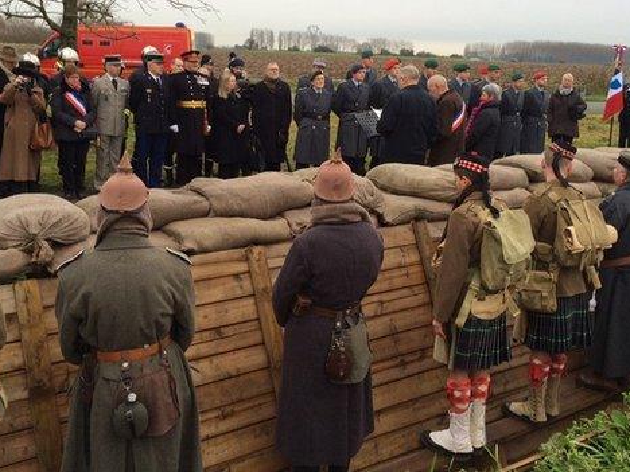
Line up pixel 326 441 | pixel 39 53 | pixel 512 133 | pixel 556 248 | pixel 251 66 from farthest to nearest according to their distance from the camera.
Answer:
1. pixel 251 66
2. pixel 39 53
3. pixel 512 133
4. pixel 556 248
5. pixel 326 441

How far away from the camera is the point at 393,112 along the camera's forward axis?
824 cm

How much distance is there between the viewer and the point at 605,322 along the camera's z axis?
5.48 m

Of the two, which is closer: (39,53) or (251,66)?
(39,53)

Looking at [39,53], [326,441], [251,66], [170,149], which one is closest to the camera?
[326,441]

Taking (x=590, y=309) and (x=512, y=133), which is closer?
(x=590, y=309)

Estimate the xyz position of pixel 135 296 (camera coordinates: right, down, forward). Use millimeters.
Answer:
(-750, 253, 2937)

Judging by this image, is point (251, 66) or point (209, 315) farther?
point (251, 66)

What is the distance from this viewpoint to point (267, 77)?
9.12m

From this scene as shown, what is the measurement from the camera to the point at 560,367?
497cm

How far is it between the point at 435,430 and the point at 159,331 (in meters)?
2.37

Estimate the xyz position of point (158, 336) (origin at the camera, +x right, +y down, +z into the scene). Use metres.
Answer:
(-0.69, 0.44, 3.10)

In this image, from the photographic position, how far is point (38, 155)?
787 centimetres

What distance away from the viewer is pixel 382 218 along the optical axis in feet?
17.6

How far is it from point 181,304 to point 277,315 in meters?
0.82

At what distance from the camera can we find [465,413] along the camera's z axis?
446 centimetres

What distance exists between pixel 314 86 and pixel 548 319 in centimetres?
594

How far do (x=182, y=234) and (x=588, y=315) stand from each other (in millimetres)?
2889

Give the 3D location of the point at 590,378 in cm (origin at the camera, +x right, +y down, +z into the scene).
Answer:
(219, 113, 565)

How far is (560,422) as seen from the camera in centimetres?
524

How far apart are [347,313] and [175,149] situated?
5.35 metres

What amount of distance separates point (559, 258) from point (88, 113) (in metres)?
5.60

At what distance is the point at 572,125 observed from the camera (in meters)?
12.9
